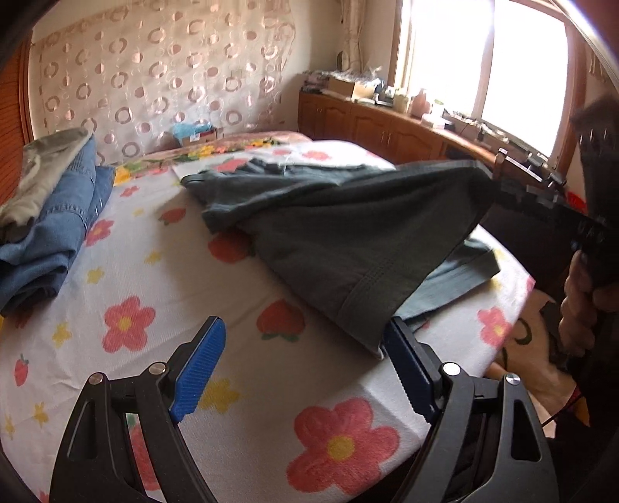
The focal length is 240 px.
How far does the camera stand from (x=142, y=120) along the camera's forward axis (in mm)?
1327

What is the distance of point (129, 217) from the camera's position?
0.247 m

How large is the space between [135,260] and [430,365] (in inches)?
9.85

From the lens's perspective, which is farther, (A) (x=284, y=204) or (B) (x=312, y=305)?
(A) (x=284, y=204)

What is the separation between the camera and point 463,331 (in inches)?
6.64

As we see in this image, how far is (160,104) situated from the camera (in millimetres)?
1334

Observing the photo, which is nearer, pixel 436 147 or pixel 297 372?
pixel 297 372

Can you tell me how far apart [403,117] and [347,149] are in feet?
3.865

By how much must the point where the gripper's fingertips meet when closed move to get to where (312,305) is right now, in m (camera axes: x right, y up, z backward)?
(0.006, 0.005, -0.037)

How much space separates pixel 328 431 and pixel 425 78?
2147 mm

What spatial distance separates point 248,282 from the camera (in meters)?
0.192

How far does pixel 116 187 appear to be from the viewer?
0.308 m

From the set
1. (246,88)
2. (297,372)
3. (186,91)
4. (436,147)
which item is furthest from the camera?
(246,88)

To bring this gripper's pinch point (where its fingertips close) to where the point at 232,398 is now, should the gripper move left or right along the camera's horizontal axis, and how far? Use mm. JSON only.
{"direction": "left", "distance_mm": 43}

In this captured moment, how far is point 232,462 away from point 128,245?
0.231m

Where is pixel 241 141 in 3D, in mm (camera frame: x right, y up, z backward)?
(-365, 703, -1247)

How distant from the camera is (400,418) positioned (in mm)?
120

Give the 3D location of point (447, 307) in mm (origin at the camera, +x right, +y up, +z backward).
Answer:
(130, -41, -187)

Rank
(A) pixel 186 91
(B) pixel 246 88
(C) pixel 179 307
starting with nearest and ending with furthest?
(C) pixel 179 307 < (A) pixel 186 91 < (B) pixel 246 88

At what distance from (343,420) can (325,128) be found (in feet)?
6.863

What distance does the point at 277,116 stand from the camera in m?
1.928

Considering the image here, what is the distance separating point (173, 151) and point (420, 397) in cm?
149.4

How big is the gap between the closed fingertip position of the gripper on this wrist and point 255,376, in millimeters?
48

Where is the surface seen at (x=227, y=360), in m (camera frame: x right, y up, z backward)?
(-0.050, -0.065, -0.143)

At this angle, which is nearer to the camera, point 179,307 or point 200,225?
point 179,307

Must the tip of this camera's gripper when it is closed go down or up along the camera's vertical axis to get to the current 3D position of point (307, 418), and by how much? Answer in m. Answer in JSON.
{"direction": "down", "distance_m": 0.057}

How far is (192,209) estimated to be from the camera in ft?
0.863
